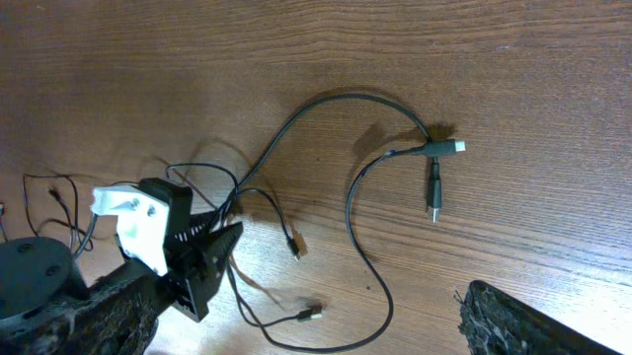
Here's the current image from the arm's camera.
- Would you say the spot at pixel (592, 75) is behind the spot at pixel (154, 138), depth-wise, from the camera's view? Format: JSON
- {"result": false}
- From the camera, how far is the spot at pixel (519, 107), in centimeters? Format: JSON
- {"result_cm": 23.7}
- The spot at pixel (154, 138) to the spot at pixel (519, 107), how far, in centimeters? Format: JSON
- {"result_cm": 39.7}
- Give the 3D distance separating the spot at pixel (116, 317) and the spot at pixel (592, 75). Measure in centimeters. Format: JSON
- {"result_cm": 29.2}
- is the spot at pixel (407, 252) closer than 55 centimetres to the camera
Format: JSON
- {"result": true}
